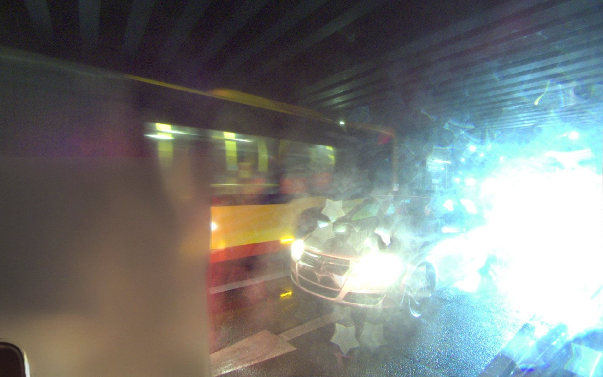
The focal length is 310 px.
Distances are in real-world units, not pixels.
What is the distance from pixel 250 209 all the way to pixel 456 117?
17013 mm

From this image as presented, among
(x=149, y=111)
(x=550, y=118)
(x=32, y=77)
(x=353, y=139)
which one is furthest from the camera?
(x=550, y=118)

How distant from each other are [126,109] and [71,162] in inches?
36.1

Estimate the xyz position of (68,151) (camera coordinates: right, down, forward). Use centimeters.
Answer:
(-261, -36, 356)

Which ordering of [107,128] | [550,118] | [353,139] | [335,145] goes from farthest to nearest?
[550,118] > [353,139] > [335,145] > [107,128]

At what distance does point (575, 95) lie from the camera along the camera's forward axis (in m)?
13.0

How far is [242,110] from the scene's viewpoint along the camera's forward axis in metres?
5.09

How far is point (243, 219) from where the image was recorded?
5.11 m

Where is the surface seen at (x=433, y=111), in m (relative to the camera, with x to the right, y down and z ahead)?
(7.45, -3.83, 17.00)

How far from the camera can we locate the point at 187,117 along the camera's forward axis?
4.45 m

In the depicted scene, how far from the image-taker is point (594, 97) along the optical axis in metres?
13.4

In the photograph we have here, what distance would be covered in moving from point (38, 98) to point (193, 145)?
2.19m

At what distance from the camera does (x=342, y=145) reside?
22.0ft

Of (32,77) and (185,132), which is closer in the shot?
(32,77)

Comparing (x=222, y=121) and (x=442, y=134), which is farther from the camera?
(x=442, y=134)

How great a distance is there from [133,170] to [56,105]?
104cm

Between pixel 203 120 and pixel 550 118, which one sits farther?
pixel 550 118

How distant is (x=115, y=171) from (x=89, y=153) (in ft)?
1.13

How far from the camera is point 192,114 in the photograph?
4439 mm

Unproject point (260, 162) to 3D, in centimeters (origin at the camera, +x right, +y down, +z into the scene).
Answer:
(-73, -43, 613)

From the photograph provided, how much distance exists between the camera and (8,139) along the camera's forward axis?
3255mm

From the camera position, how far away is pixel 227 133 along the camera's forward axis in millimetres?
5773

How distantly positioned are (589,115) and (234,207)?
20.9 metres
